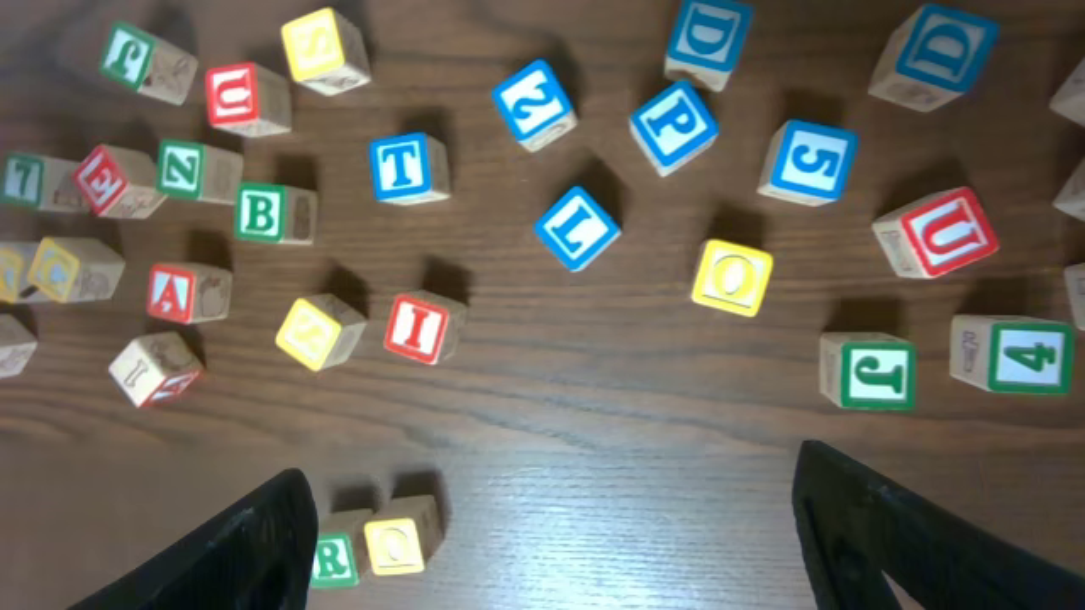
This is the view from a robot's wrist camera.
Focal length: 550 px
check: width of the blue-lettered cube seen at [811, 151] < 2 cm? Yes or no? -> No
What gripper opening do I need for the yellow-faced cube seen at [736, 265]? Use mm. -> 30 mm
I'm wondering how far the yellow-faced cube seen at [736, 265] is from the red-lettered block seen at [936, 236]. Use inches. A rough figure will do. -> 3 in
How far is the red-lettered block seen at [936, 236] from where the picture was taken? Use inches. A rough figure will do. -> 9 in
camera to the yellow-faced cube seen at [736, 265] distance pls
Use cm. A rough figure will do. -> 25 cm
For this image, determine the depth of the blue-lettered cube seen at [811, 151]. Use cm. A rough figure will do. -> 24 cm
